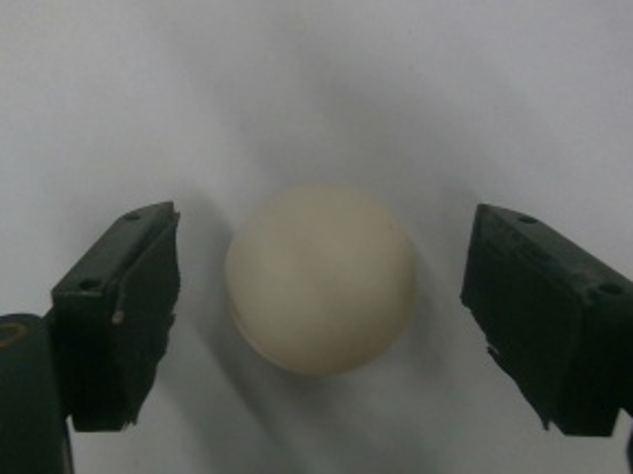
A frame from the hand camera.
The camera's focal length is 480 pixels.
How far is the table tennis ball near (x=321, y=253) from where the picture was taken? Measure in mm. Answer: 90 millimetres
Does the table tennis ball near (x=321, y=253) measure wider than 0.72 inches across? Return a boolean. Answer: true
